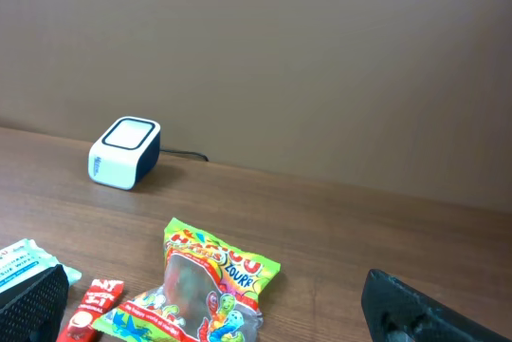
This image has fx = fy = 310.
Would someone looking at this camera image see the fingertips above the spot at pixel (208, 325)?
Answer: Yep.
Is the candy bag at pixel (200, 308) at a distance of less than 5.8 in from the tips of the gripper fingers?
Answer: Nope.
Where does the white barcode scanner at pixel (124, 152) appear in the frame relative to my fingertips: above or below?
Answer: In the frame, the white barcode scanner at pixel (124, 152) is above the fingertips.
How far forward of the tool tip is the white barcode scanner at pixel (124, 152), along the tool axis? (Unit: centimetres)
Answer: The white barcode scanner at pixel (124, 152): 38.9 cm.
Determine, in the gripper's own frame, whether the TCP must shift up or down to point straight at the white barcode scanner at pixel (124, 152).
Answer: You'd move down.
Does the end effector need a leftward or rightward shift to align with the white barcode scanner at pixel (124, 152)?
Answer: Confirmed: left.
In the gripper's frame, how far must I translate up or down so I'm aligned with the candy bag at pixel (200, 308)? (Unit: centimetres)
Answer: The gripper should go 15.6 cm down.
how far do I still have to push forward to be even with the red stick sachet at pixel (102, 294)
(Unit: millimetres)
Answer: Looks like 151 mm.
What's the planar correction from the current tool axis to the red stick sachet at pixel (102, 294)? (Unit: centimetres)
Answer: It's 11.2 cm left and 16.5 cm down.
